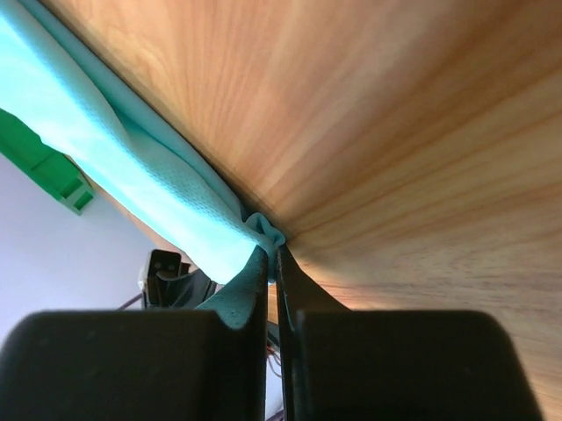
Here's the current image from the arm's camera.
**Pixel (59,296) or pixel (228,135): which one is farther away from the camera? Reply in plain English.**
That would be pixel (59,296).

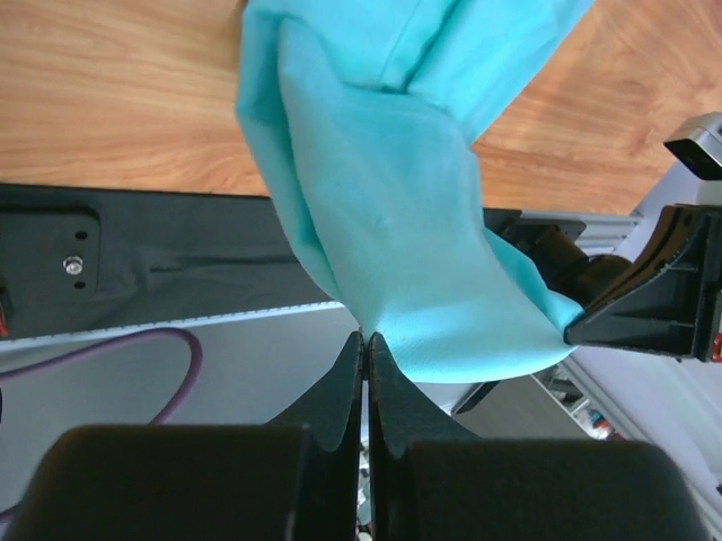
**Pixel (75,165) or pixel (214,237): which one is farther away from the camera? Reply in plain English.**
That would be pixel (214,237).

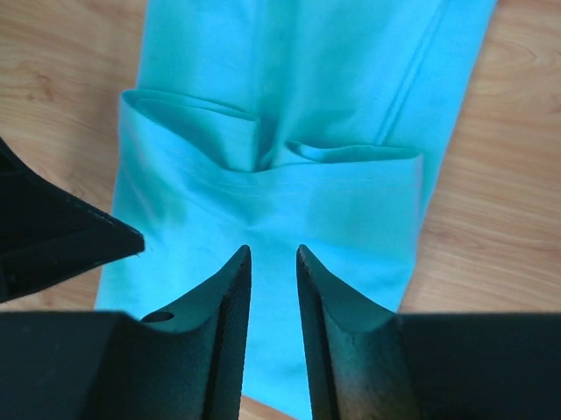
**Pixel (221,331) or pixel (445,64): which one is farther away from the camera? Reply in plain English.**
That would be pixel (445,64).

